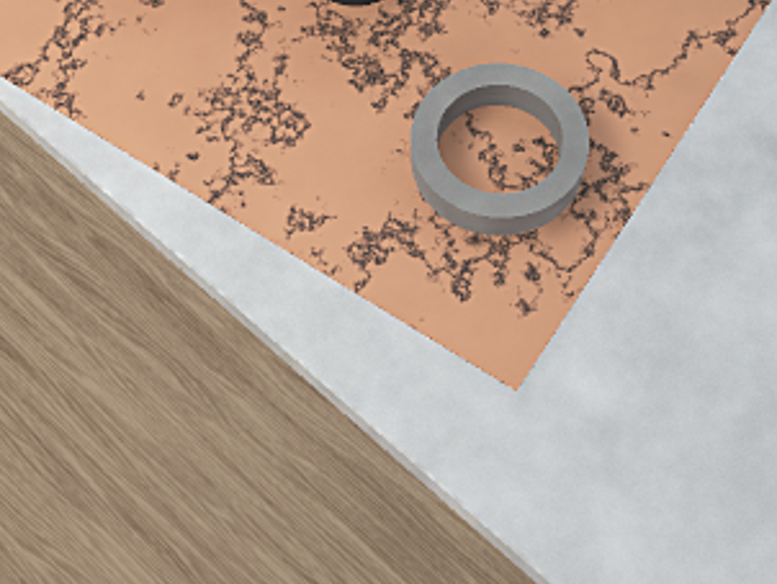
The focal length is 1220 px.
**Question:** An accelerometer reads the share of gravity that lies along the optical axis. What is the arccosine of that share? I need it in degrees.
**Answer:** 23 degrees

